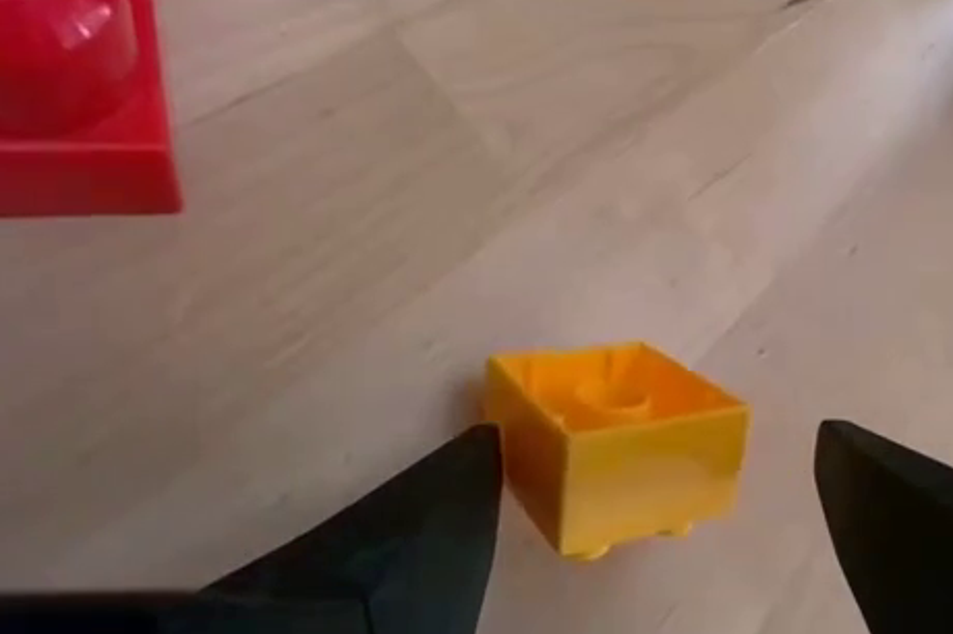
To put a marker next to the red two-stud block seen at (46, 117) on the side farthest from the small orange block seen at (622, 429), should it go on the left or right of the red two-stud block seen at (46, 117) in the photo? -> left
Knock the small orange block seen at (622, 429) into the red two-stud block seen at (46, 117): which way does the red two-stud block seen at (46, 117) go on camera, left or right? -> left
